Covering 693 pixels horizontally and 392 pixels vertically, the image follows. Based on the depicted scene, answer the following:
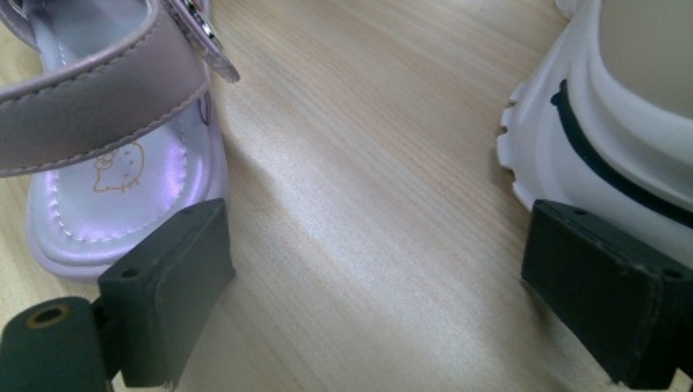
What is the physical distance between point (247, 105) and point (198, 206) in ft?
0.194

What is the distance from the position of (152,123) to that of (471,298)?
0.088m

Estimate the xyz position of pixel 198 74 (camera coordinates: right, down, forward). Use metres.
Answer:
(-0.033, -0.027, 0.079)

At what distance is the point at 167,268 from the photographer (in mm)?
61

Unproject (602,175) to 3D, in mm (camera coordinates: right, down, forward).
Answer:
(57, -4, 78)

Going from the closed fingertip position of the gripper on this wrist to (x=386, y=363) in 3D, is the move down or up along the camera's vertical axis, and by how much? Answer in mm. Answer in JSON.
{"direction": "down", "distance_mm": 36}

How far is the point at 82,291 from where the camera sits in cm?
9.6

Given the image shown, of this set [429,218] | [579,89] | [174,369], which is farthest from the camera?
[429,218]

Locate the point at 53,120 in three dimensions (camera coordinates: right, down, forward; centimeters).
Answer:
(-4.9, -1.3, 5.9)

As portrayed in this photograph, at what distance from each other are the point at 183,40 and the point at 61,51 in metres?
0.091

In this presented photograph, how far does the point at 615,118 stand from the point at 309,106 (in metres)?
0.091

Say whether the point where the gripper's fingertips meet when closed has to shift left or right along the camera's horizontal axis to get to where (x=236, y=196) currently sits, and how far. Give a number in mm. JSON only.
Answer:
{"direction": "left", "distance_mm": 44}

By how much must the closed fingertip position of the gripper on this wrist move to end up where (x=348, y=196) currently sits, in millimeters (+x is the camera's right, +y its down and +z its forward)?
(-8, -6, 0)

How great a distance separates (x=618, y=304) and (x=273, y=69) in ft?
0.422

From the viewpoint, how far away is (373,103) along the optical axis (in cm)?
13.0

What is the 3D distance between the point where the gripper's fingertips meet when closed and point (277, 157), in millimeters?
38

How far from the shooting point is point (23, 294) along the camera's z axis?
0.096 meters

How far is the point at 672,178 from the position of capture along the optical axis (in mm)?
71

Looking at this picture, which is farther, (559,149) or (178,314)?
(559,149)

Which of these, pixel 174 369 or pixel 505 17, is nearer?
pixel 174 369

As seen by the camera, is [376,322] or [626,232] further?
[376,322]

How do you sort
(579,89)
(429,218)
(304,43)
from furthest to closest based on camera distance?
(304,43) → (429,218) → (579,89)

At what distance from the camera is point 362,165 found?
0.118m

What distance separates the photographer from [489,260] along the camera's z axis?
4.03 inches

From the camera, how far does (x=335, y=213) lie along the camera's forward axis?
0.361 feet

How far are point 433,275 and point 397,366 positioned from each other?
0.086 feet

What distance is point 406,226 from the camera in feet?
0.353
